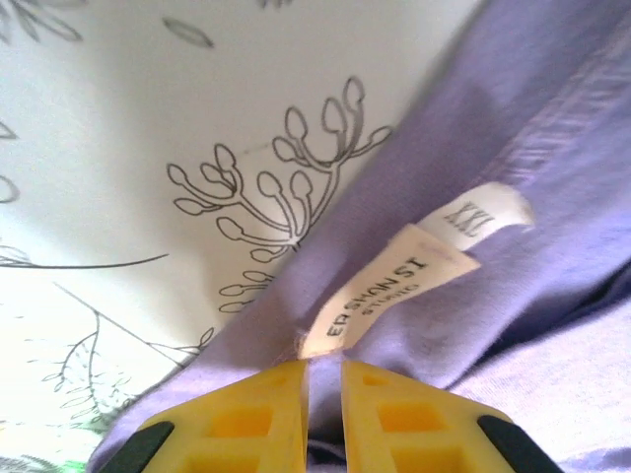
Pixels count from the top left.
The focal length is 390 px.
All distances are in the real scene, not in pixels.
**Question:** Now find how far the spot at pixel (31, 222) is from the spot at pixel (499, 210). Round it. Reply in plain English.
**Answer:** approx 3 inches

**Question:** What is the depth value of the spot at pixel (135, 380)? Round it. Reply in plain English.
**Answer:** It's 4 inches away.

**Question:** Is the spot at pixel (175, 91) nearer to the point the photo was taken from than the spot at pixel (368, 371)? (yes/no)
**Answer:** Yes.

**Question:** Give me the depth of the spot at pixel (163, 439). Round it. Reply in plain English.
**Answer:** Maybe 2 inches.

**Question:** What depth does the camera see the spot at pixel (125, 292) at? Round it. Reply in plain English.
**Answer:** The camera is 3 inches from the spot at pixel (125, 292).

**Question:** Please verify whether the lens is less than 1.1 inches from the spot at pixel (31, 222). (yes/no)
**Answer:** No.

